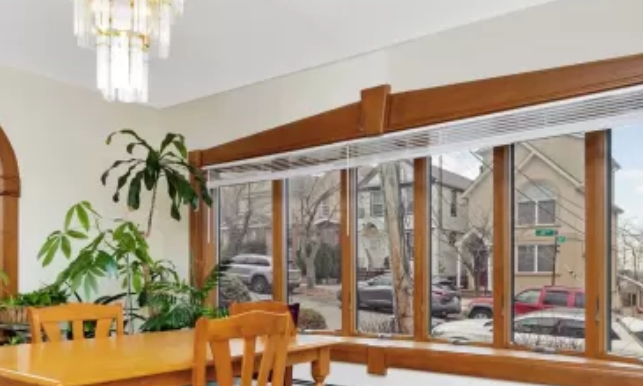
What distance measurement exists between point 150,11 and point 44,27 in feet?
5.86

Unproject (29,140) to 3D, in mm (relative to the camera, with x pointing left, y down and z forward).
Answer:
(2282, -397, 4544)

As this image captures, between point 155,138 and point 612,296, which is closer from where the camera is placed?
point 612,296

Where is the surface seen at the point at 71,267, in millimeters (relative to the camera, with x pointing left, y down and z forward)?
(1797, 539, 4078)

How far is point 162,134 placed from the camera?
541cm

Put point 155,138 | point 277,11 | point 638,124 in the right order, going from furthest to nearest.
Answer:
point 155,138
point 277,11
point 638,124

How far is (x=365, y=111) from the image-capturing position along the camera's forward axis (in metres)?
4.06

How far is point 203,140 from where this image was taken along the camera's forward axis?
5.19 metres

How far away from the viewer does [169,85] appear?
494 centimetres

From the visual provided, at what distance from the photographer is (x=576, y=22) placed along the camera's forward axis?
3.30 metres

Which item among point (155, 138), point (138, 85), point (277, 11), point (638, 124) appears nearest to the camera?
point (138, 85)

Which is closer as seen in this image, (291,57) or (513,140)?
(513,140)

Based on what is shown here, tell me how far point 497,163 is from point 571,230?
62 centimetres

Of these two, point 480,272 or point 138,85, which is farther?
point 480,272

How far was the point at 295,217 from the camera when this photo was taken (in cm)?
473

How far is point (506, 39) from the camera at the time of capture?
356cm

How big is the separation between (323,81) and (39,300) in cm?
262

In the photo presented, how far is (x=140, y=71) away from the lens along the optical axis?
256cm

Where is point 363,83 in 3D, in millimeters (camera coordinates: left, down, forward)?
(-297, -753, 4165)

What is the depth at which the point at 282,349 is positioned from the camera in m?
2.17

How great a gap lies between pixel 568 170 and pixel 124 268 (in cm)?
319

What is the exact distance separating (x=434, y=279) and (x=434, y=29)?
64.5 inches

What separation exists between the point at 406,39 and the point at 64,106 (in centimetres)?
282
